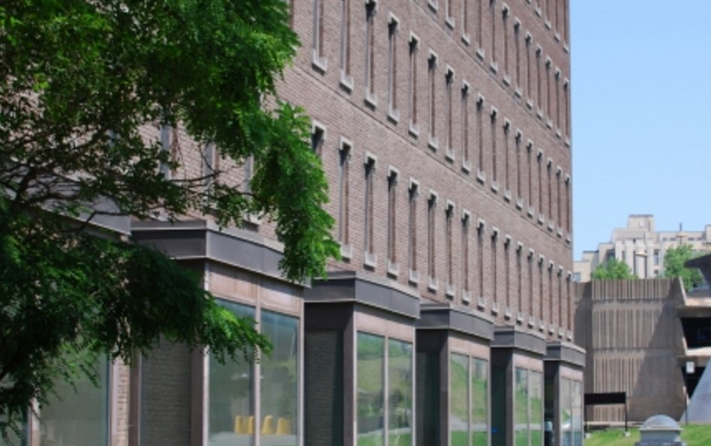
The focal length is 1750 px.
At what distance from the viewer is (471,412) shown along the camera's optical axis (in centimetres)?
3444

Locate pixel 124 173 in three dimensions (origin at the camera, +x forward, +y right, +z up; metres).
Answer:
(12.63, -1.66, 0.36)

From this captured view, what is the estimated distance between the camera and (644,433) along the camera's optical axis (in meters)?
67.8

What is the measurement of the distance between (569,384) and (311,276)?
33.3 meters

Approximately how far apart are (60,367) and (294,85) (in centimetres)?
1816

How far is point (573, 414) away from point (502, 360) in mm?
8934

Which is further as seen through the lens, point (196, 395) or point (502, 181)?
point (502, 181)

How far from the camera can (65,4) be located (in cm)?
1109

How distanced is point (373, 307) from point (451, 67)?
56.9ft

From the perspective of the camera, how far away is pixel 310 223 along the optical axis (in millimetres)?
13696

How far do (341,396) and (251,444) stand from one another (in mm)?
4073

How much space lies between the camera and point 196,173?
78.0 ft

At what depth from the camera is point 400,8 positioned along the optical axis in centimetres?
3848

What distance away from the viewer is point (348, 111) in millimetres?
34017

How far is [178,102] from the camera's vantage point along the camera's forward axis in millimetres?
12208

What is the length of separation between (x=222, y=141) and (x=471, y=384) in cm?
2235

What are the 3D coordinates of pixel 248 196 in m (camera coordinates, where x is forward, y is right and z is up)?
(13.66, -0.83, 0.21)

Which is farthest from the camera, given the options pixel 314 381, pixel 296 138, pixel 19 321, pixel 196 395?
pixel 314 381

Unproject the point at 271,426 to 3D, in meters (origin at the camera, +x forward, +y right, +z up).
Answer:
(23.09, -1.10, -2.69)

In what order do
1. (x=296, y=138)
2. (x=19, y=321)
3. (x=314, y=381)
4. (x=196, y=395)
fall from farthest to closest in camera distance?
(x=314, y=381)
(x=196, y=395)
(x=296, y=138)
(x=19, y=321)

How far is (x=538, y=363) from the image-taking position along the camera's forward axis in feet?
138

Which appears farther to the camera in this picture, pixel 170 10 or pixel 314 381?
pixel 314 381

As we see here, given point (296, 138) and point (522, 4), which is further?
point (522, 4)
